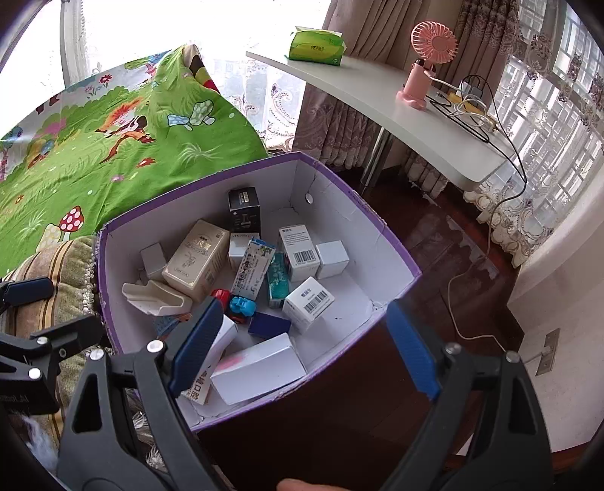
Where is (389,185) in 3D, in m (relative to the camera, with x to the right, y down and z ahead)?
(0.565, -0.334, 1.471)

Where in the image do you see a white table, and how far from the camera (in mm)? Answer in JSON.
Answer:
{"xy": [358, 87], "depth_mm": 352}

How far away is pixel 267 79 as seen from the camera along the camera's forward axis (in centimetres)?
75.7

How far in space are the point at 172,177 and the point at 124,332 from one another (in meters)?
0.202

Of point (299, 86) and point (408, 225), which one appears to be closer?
point (299, 86)

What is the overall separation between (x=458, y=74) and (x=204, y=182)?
126.9cm

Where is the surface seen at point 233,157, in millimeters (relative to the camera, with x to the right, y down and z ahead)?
(-105, -111, 311)

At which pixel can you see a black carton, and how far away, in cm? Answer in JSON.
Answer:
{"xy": [244, 210], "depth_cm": 28.7}

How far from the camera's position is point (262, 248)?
27.1 centimetres

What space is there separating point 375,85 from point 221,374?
54.1 cm

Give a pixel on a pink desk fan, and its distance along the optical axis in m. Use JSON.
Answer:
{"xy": [422, 64], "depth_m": 0.296}

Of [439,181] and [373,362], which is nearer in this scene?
[373,362]

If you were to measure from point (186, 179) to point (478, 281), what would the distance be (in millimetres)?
1511

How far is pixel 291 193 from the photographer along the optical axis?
39.0cm

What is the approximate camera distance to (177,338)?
0.239ft

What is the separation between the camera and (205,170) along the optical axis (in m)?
0.285

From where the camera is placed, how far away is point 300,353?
266 millimetres

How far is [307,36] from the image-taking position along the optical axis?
0.394 meters

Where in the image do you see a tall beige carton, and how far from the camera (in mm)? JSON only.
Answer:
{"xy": [196, 261], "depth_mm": 265}

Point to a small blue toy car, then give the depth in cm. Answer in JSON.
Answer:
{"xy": [241, 305], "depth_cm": 25.8}

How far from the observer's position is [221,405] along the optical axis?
206 millimetres

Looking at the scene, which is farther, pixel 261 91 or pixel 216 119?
pixel 261 91

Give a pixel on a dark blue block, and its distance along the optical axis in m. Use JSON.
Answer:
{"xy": [268, 326], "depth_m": 0.261}
